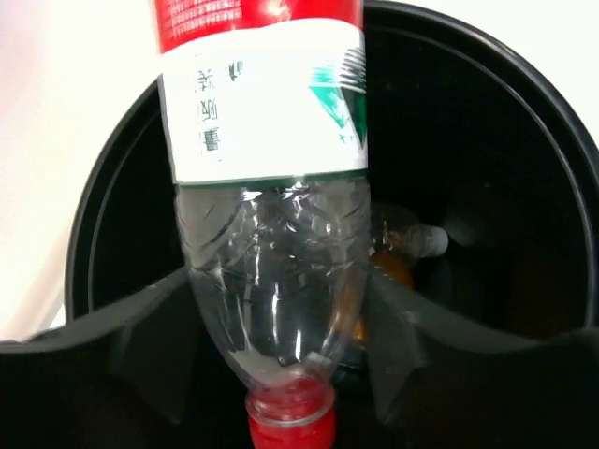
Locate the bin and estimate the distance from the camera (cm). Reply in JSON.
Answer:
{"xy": [524, 140], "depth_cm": 15.0}

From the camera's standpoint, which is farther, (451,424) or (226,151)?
(226,151)

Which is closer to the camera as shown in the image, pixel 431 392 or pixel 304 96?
pixel 431 392

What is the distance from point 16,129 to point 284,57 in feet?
1.440

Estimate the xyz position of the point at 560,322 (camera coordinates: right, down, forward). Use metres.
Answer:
(0.100, 0.036, 0.140)

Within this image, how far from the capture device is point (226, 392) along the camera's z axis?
0.222m

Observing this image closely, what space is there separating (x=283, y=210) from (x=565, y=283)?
11.5 cm

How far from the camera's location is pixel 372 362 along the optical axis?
126 millimetres

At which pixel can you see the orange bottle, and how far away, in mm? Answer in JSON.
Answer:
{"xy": [398, 268], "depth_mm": 318}

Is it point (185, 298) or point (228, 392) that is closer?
point (185, 298)

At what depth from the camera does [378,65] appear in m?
0.186

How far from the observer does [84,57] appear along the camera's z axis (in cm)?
42.1

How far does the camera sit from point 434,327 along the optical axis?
79 millimetres

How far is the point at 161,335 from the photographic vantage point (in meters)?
0.098

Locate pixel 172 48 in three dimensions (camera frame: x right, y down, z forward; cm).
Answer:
(-3.5, -4.9, 9.8)

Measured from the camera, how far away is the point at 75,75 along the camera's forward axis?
42.1 centimetres

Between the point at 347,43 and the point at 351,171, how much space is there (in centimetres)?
3.5

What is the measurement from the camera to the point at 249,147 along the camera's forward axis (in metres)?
0.098

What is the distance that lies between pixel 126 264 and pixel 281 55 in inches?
6.58
